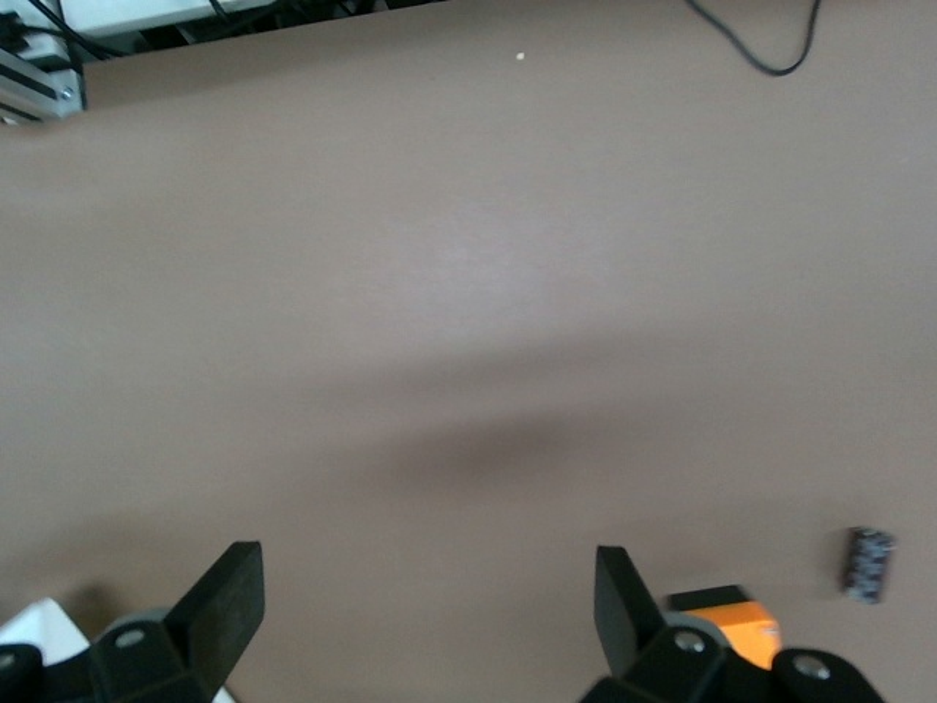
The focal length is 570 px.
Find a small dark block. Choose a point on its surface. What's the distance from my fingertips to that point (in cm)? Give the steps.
Where the fingertips would meet: pixel (435, 560), depth ≈ 16.4 cm
Small dark block: pixel (870, 566), depth ≈ 50.7 cm
Forward = object depth − fingertip depth = 50.7 − 16.4 = 34.3 cm
Right of the fingertips ≈ 37.1 cm
Down from the fingertips ≈ 13.2 cm
Total distance = √(forward² + right² + down²) = √(34.3² + 37.1² + 13.2²) = 52.2 cm
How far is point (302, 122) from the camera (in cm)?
51.2
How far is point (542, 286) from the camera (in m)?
0.519
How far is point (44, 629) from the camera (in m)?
0.485
